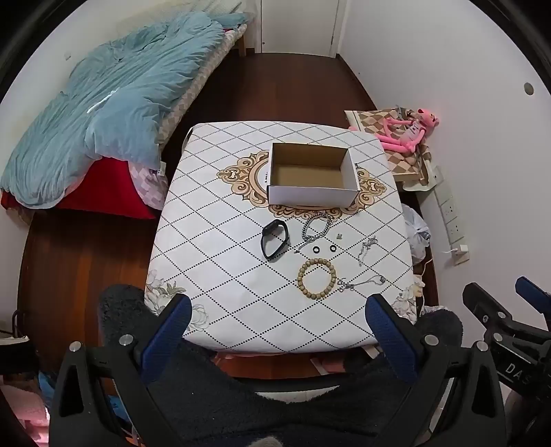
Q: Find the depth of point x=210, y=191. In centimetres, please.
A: 45.0 centimetres.
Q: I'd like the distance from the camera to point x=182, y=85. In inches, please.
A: 22.9 inches.
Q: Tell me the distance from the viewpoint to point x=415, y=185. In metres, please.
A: 0.783 metres.
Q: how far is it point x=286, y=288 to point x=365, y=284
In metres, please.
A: 0.155 metres.
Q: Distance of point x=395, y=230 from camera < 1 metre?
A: Yes.
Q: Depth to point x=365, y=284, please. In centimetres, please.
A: 37.9 centimetres.
